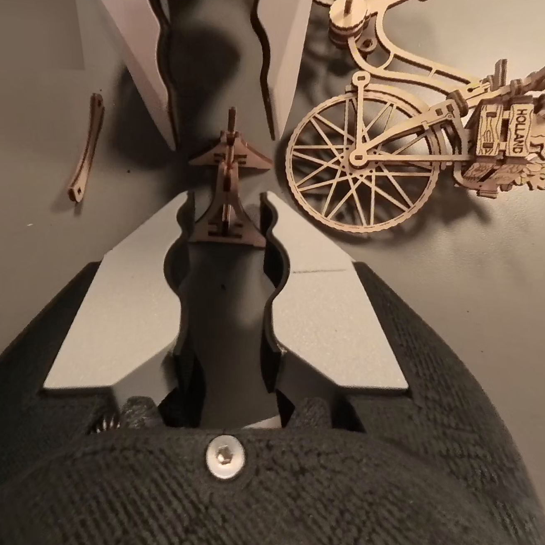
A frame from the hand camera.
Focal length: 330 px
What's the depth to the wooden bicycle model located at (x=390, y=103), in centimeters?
15.2
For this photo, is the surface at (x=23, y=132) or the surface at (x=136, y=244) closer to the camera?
surface at (x=136, y=244)
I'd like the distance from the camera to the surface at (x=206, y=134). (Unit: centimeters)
15.7
